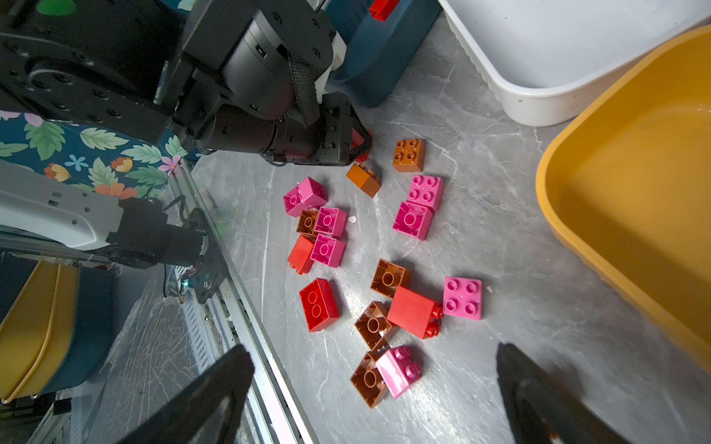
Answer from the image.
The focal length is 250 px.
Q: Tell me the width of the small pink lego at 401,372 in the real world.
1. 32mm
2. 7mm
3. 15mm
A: 1
